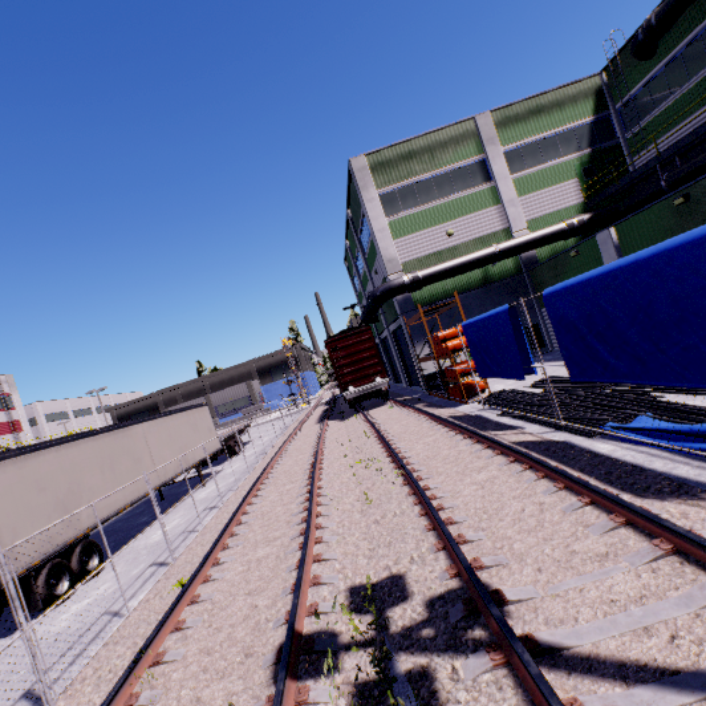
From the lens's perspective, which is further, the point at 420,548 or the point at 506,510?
the point at 506,510

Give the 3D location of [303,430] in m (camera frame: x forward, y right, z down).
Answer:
(26.47, -3.18, 4.95)

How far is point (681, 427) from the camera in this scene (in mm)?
7006

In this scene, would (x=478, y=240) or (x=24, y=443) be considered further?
(x=24, y=443)

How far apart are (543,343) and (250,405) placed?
59252 mm

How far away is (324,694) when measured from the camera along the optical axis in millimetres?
3782

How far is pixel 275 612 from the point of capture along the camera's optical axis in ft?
17.9

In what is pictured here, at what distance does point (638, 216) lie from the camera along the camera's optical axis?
17346mm

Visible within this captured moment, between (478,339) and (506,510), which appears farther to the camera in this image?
(478,339)

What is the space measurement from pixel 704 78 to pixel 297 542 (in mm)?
28056

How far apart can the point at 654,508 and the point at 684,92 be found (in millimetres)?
26588

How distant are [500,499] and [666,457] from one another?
2697 millimetres

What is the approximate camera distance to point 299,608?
17.0 ft

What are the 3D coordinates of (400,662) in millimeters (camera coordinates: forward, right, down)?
(4091, 466, 3094)

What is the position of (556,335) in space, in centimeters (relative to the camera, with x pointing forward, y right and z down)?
(892, 413, -34)

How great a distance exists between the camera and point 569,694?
3157mm

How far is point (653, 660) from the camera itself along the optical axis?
327cm

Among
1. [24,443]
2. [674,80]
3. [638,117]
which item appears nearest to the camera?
[674,80]

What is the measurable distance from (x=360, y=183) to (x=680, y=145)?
51.1 feet

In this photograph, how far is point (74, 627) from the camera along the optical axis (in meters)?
8.06

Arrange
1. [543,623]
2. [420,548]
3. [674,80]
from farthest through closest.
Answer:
1. [674,80]
2. [420,548]
3. [543,623]

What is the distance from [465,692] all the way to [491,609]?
0.75 metres

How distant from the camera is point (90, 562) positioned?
11.4 metres
